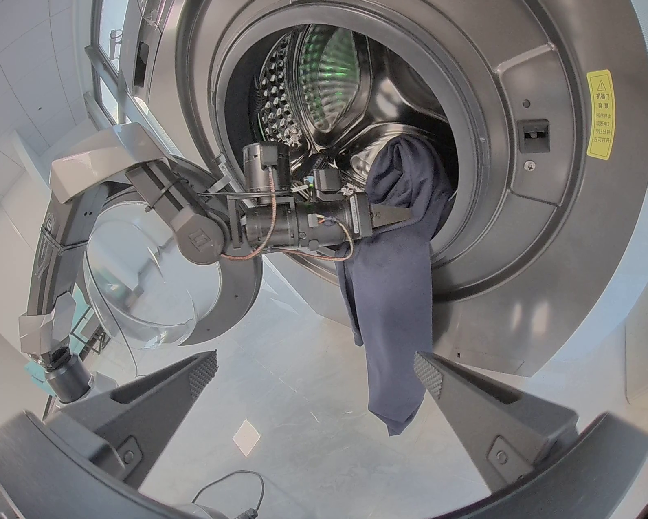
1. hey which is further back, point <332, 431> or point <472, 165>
point <332, 431>
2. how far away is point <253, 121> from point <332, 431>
63.6 centimeters
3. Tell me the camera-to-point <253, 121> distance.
25.3 centimeters
